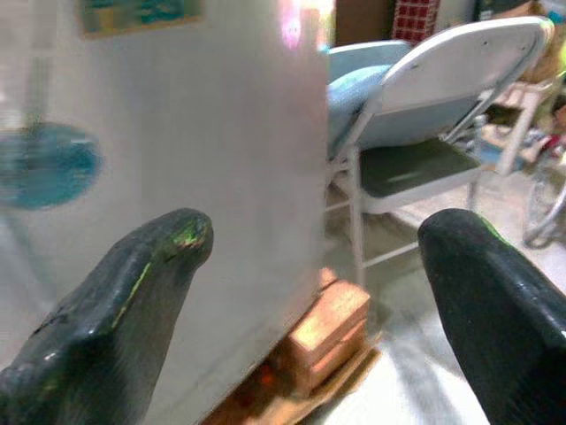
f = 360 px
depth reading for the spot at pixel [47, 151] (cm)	28.1
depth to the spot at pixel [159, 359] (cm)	7.7
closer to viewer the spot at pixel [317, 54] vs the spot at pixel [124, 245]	spot at pixel [124, 245]
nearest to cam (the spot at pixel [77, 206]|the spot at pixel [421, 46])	spot at pixel [77, 206]
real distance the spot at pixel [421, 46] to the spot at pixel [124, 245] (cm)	67.3
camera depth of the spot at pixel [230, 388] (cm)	62.6
